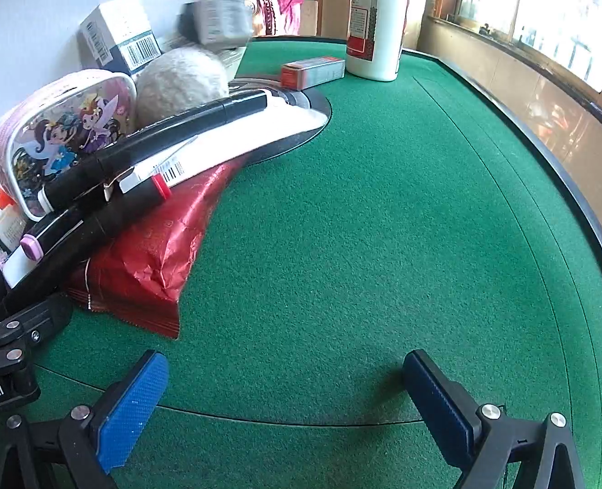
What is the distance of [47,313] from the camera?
0.093 meters

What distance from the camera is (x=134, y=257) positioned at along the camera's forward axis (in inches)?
4.23

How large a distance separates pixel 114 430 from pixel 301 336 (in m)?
0.083

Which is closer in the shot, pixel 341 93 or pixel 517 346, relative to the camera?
pixel 517 346

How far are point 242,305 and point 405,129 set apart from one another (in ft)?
0.720

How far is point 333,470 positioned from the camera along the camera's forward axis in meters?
0.081

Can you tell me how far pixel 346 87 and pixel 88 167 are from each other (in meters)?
0.293

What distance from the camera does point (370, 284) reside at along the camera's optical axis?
133 mm

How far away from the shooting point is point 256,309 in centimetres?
12.3

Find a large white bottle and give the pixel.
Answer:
(375,22)

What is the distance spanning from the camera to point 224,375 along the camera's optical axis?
0.103 meters

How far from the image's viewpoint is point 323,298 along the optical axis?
0.128 metres

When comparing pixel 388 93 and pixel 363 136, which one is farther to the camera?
pixel 388 93

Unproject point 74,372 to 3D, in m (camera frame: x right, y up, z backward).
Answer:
(-0.112, -0.060, -0.094)

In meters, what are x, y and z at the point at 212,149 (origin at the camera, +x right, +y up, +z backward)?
(-0.045, 0.050, -0.136)

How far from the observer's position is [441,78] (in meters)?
0.395

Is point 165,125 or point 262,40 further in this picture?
point 262,40

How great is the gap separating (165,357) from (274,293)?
0.059 meters
